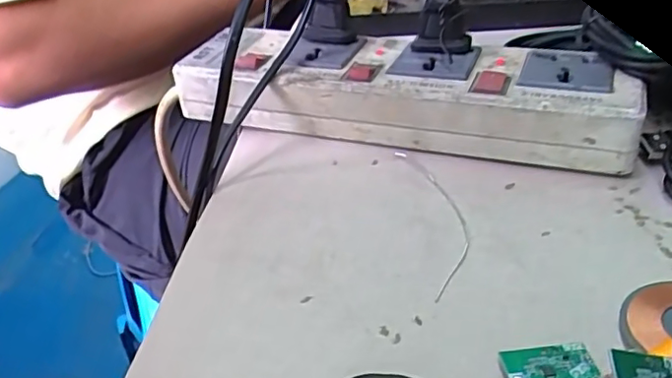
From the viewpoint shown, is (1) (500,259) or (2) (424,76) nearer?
(1) (500,259)

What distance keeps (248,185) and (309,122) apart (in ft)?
0.15

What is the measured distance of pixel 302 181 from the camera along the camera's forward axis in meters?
0.26

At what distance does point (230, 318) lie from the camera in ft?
0.65

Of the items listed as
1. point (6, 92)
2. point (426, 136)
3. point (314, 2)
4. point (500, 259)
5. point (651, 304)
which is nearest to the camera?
point (651, 304)

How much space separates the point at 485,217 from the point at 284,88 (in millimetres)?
109

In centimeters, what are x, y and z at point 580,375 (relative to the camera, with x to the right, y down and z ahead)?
(6.5, 4.9, 16.0)

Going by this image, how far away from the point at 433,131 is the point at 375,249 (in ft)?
0.22

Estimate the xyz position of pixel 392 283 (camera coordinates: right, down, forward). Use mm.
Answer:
(19, 32, 204)

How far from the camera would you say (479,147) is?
0.839 feet

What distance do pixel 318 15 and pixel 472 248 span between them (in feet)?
0.49

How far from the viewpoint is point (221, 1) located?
44.4 cm

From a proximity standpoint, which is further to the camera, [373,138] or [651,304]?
[373,138]

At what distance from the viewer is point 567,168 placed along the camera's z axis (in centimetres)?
24.5

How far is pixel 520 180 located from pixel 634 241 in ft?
0.17

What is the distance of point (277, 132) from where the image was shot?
292mm

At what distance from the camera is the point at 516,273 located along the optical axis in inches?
8.04

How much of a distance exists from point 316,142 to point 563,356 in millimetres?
151

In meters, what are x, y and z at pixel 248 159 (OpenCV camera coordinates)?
(-0.041, -0.014, 0.284)

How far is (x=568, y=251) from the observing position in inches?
8.25

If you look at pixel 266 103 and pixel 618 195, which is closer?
pixel 618 195

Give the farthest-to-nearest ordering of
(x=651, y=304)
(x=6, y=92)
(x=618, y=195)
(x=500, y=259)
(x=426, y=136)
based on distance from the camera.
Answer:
(x=6, y=92)
(x=426, y=136)
(x=618, y=195)
(x=500, y=259)
(x=651, y=304)

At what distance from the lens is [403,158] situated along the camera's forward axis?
263 mm
